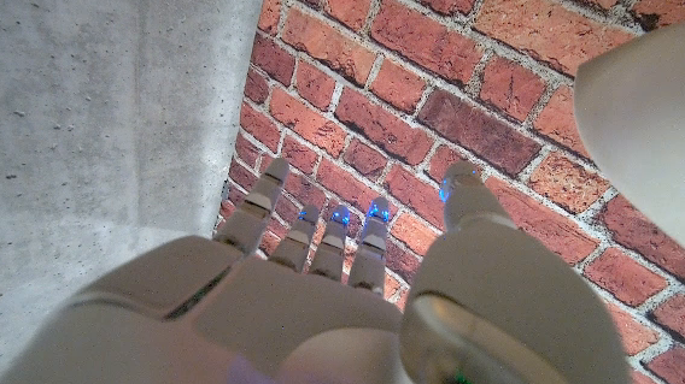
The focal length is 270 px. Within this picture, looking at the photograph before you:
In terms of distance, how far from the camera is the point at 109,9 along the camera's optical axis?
426 millimetres

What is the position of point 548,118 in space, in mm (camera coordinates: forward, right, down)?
(383, 293, -96)

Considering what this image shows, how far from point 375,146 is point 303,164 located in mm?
176

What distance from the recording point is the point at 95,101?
0.465 m

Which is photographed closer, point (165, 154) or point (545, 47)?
point (545, 47)

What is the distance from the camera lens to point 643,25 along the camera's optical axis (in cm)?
32.1

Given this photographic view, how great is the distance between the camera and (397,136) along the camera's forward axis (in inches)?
19.38

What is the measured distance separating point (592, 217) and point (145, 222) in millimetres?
892

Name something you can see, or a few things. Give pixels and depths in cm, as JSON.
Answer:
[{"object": "grey concrete wall", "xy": [89, 118], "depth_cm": 46.9}]

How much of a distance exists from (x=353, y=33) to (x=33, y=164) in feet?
1.793

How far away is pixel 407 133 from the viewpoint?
1.584 feet

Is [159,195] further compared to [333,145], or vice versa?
[159,195]

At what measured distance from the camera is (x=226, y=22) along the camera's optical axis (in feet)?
1.942

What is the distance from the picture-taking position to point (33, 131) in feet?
1.365

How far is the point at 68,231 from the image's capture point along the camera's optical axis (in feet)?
1.710

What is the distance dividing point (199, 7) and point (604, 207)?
0.744 metres

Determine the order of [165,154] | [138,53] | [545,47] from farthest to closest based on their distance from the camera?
[165,154] > [138,53] > [545,47]

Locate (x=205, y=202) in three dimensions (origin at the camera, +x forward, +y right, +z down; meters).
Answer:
(0.811, -0.408, 0.032)
